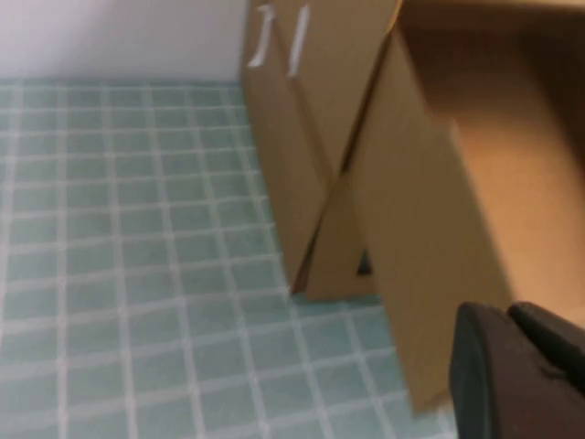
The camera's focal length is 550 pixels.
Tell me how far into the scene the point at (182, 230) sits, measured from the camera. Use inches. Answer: I'd say 21.5 inches.
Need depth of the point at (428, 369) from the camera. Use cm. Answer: About 31.1 centimeters from the camera.
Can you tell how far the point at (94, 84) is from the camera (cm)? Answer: Looks like 67.8 centimeters.
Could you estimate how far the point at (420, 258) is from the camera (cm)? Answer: That's 31.2 centimeters.
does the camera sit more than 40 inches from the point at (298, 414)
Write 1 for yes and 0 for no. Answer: 0
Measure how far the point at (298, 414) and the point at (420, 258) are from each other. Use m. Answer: Looks like 0.197 meters.
